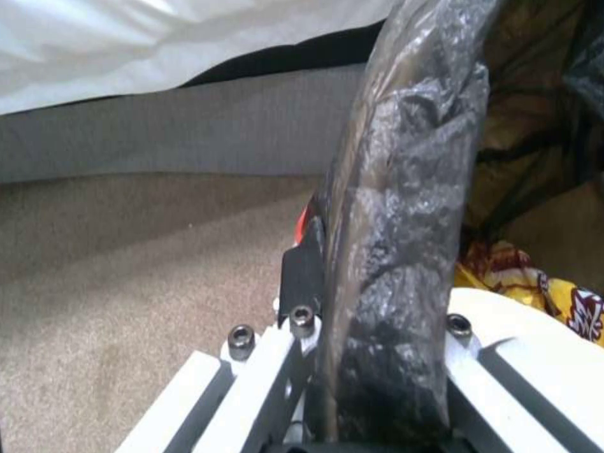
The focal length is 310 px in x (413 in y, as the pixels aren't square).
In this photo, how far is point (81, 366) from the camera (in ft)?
1.326

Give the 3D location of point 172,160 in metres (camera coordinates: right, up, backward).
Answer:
(-0.223, 0.085, -0.531)

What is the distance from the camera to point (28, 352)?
0.400 metres

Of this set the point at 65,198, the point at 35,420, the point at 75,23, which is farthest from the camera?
the point at 65,198

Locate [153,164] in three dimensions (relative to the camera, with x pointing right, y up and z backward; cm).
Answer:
(-25.5, 8.0, -53.0)

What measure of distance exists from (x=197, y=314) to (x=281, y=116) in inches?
10.49

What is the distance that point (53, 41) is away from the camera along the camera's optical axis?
0.829 ft

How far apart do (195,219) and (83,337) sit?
8.05 inches

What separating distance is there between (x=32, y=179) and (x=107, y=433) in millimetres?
338

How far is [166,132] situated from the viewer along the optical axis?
49.2 centimetres

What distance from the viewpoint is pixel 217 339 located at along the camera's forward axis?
448mm

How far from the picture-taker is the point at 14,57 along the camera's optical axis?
0.253 meters

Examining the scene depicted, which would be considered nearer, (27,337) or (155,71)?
(155,71)

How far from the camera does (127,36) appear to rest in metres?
0.268

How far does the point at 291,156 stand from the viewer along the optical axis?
564mm

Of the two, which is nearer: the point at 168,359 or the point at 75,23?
the point at 75,23

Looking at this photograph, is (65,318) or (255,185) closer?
(65,318)

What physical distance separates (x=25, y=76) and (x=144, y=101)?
0.613ft

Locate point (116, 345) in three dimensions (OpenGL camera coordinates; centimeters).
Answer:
(-25.7, -12.3, -42.2)

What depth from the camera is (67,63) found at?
27.1 centimetres

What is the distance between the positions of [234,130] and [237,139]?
18 mm

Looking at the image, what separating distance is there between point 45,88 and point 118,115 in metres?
0.181

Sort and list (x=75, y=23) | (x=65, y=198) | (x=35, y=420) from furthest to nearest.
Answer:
(x=65, y=198) > (x=35, y=420) > (x=75, y=23)
